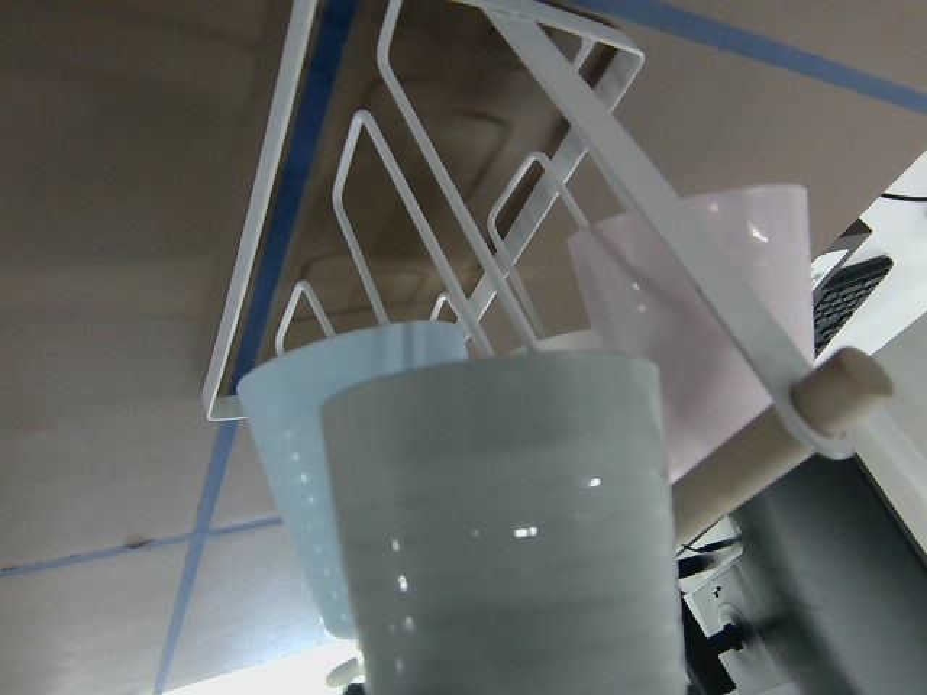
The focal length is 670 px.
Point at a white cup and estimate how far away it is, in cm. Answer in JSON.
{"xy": [500, 485], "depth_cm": 9.8}
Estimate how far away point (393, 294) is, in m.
0.332
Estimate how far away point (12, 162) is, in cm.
20.8
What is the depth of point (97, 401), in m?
0.313
